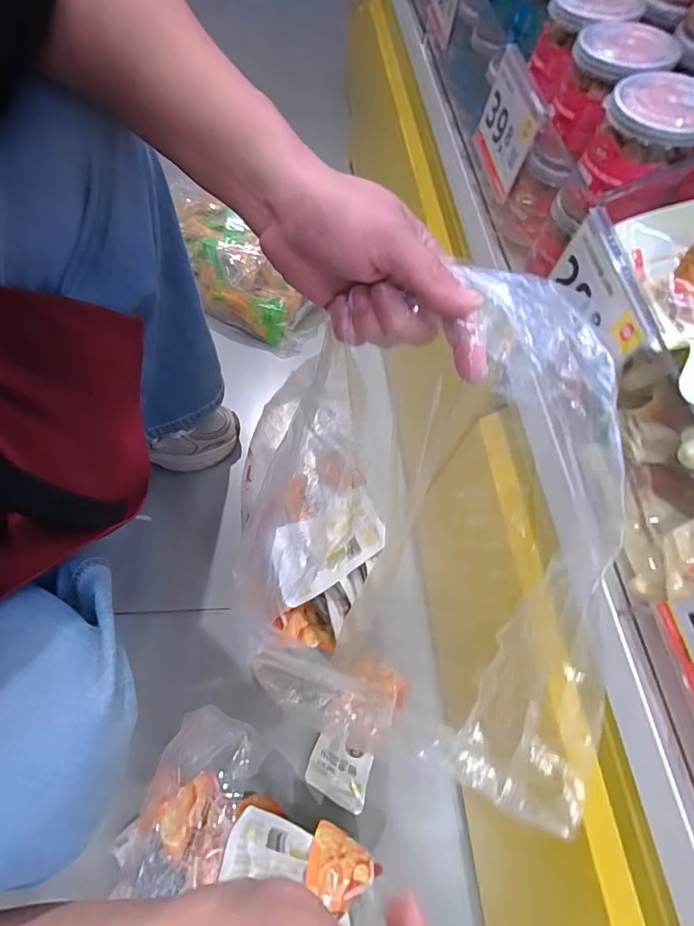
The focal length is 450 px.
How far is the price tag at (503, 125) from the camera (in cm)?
35.8
